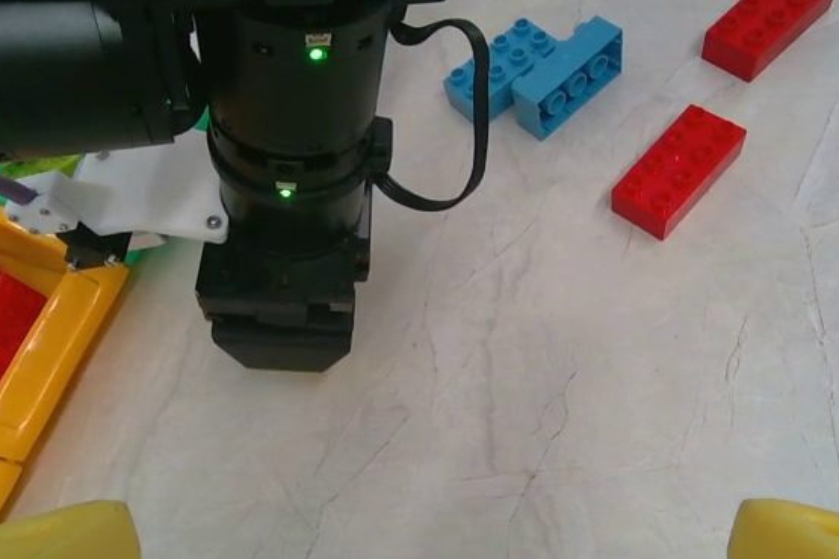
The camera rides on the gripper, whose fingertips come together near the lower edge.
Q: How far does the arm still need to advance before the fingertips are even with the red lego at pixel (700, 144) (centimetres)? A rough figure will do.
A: 23
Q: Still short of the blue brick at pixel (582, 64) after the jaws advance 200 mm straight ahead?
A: yes
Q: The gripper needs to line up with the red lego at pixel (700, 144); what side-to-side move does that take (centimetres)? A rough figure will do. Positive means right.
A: +13
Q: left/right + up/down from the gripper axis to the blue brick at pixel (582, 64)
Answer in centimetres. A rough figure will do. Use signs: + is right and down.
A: +8, -5
